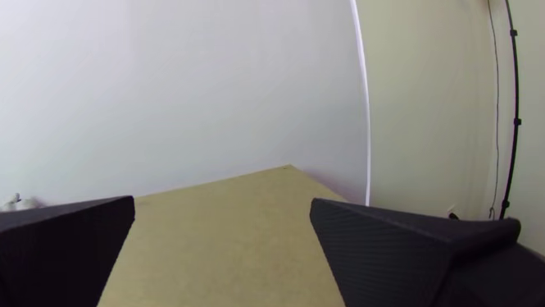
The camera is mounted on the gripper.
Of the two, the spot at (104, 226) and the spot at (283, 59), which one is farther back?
spot at (283, 59)
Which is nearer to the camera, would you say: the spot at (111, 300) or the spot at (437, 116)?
spot at (111, 300)
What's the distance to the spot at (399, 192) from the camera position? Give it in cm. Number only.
86.5
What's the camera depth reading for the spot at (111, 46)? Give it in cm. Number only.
46.4
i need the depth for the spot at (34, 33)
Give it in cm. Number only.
38.3
